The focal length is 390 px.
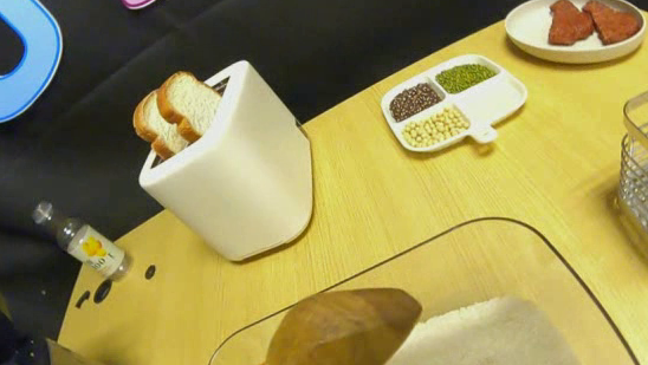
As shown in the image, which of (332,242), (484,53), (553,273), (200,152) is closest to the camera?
(553,273)

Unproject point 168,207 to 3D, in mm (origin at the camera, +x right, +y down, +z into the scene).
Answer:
(-161, 28, 371)

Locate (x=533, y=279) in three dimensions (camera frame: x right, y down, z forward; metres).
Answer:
(0.162, 0.081, 0.250)

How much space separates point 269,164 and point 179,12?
1.222 feet

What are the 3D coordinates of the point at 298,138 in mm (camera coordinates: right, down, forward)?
(-32, -64, 483)

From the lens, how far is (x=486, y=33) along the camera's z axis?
0.54 metres

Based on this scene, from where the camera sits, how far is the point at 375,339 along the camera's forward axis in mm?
80

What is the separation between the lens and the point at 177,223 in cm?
60.4

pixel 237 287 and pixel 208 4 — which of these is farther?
pixel 208 4

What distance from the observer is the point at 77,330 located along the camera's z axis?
546 millimetres

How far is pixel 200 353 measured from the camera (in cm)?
36.7

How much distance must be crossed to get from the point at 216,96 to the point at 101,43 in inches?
12.26

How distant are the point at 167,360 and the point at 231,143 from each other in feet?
1.00

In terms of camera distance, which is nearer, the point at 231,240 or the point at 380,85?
the point at 231,240

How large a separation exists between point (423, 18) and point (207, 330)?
2.207 ft

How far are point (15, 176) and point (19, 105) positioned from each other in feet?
0.58

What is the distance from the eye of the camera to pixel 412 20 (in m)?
0.63

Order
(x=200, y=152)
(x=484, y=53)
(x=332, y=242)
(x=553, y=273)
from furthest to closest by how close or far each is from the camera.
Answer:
(x=484, y=53) > (x=332, y=242) > (x=200, y=152) > (x=553, y=273)

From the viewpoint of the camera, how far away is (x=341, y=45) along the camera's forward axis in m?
0.62

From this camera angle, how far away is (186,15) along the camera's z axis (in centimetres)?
52.4

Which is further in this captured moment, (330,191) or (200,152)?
(330,191)

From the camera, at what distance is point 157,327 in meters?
0.43

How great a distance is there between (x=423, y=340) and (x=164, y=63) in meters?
0.58
